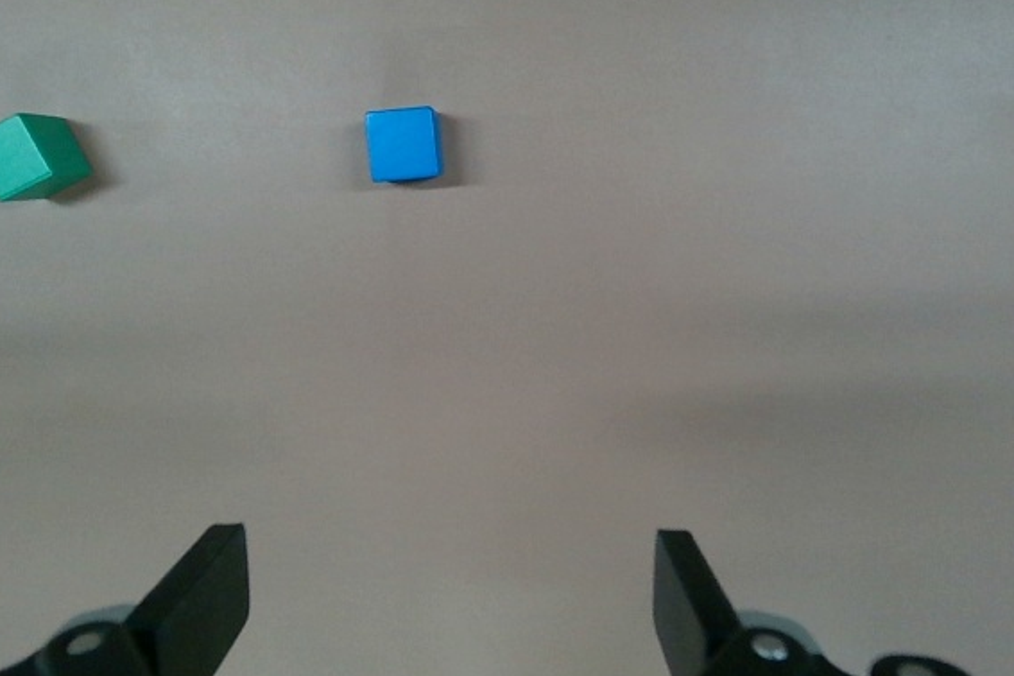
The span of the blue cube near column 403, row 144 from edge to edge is 0.054 m.
